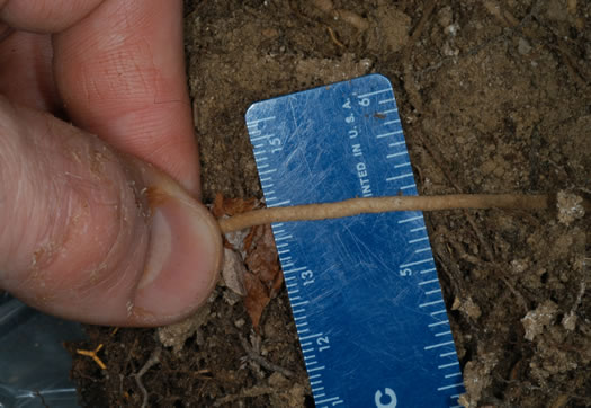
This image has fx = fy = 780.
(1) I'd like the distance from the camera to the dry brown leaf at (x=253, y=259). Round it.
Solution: Around 0.12 m.
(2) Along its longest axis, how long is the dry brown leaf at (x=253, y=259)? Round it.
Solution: Maybe 0.02 m.
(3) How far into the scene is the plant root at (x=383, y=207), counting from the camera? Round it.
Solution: Roughly 0.11 m from the viewpoint.
